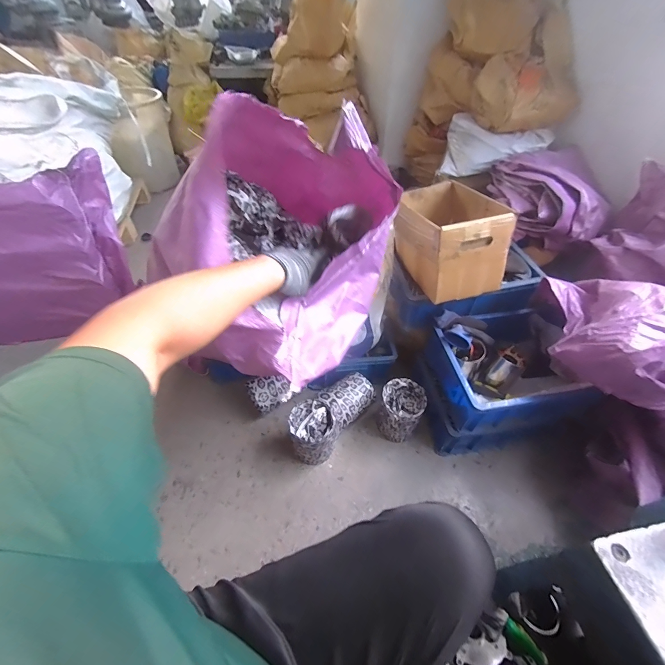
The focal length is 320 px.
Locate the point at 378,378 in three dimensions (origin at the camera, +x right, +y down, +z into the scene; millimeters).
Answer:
(146, 146, 1038)

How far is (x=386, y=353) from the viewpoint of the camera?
1.038 meters

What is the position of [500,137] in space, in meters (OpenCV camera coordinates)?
(0.609, -0.706, 1.177)

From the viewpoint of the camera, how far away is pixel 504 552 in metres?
0.798

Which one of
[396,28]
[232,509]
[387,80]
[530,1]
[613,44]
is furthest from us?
[387,80]

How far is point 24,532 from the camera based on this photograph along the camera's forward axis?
0.162 m

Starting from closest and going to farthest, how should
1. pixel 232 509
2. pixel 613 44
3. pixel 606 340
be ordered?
pixel 606 340, pixel 232 509, pixel 613 44

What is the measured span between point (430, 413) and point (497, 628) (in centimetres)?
47.7

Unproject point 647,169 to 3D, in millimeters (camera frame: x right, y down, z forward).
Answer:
(860, -444, 885)

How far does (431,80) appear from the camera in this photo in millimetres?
1452

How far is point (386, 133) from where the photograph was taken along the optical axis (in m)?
1.658

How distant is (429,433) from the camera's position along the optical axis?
0.968 meters

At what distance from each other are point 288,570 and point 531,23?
1783 millimetres

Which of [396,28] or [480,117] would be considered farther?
[396,28]

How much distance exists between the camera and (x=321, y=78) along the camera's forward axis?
66.54 inches

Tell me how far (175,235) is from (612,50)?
55.70 inches

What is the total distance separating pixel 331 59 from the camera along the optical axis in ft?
5.489

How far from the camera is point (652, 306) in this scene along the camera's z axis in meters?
0.657

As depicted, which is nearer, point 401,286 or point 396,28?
point 401,286

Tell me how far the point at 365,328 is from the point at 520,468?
58.8 cm

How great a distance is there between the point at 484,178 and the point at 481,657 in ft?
4.453

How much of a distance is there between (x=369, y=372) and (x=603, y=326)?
590 mm

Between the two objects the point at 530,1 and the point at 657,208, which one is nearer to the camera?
the point at 657,208
